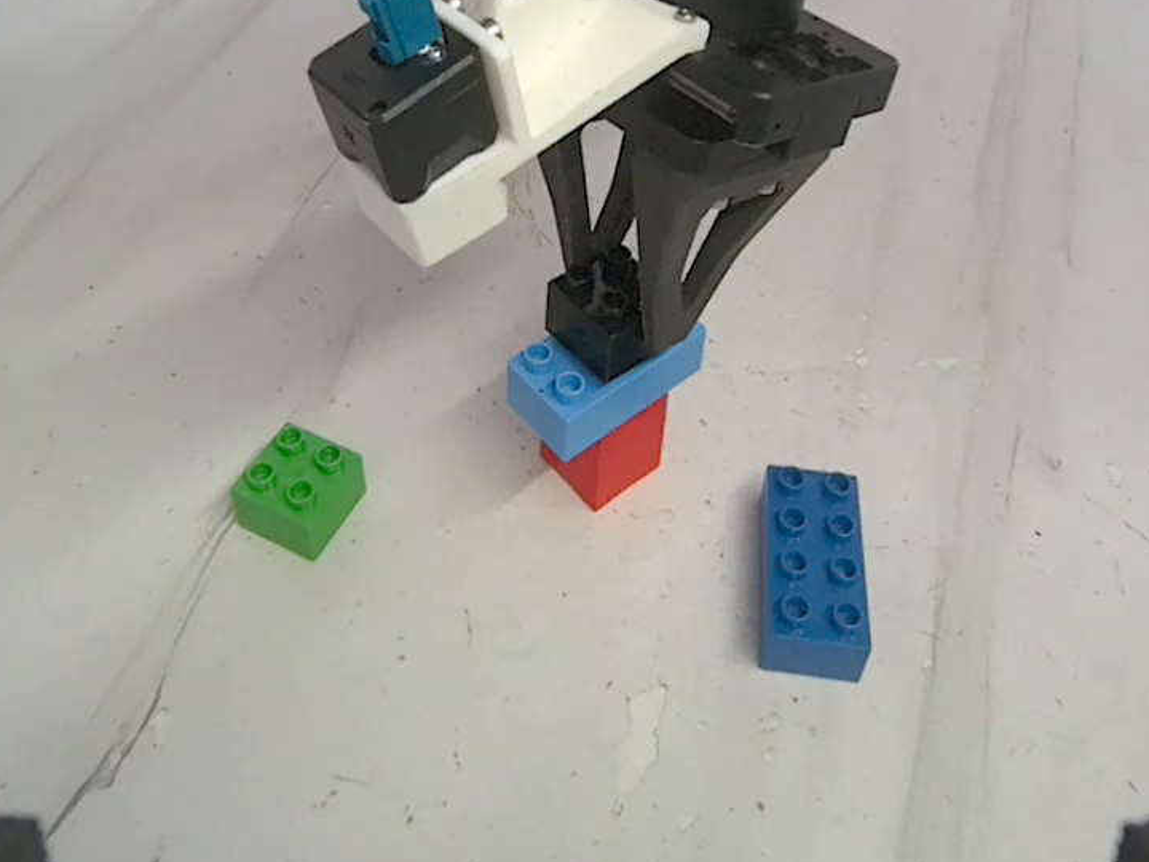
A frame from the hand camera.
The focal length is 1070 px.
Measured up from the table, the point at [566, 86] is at 174 millimeters.
